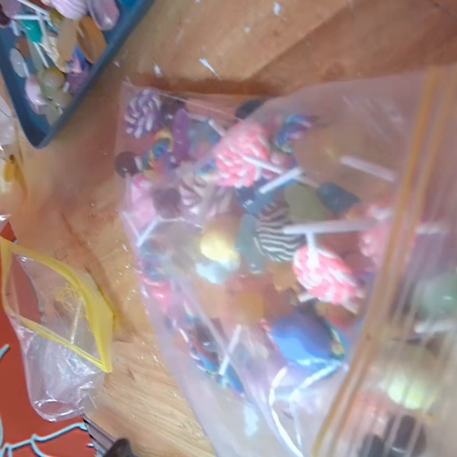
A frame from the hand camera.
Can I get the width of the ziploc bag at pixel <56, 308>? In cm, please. 9.8
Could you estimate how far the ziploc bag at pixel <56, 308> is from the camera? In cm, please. 37.8
